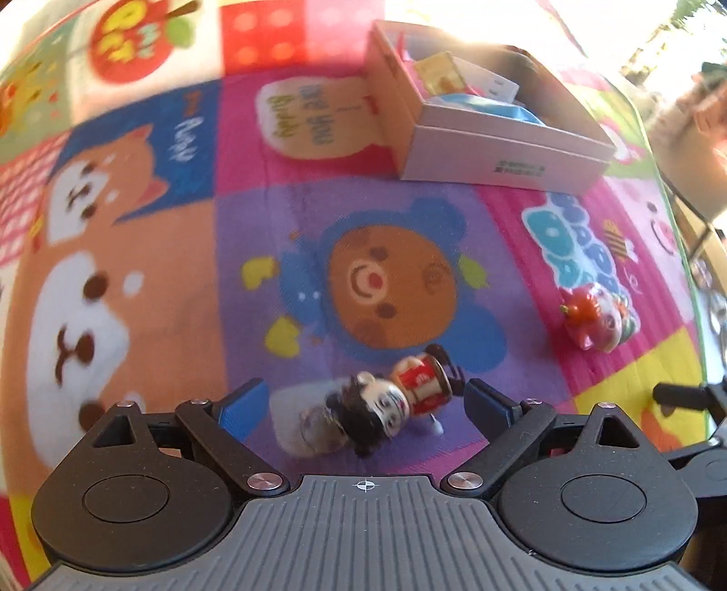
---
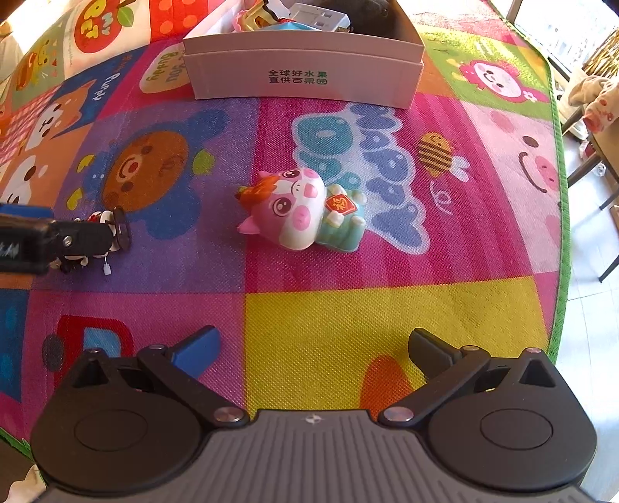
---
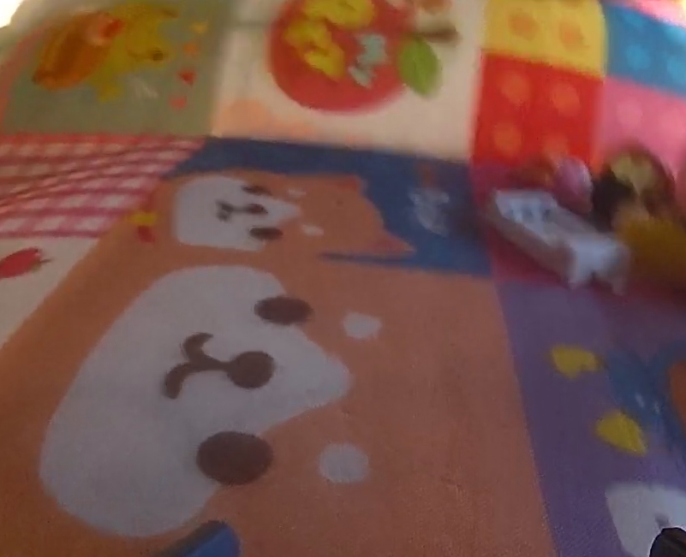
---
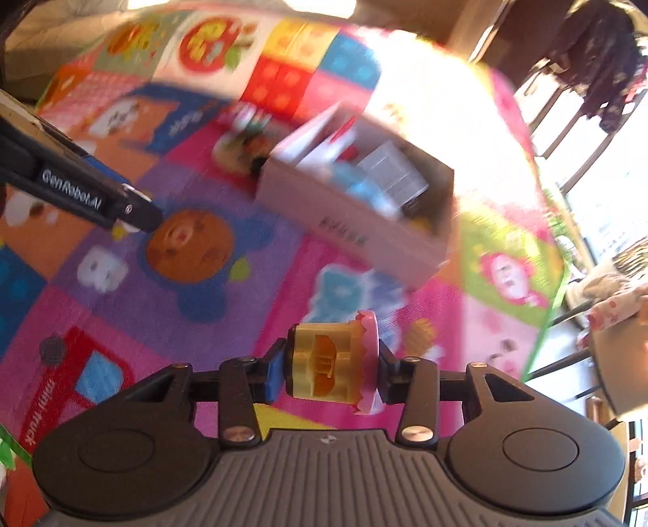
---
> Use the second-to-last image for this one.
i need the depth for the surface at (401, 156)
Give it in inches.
18.0 inches
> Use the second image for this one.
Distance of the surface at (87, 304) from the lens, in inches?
5.9 inches
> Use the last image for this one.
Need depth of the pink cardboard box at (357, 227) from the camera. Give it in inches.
11.0 inches
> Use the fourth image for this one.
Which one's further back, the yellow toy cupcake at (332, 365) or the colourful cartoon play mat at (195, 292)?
the colourful cartoon play mat
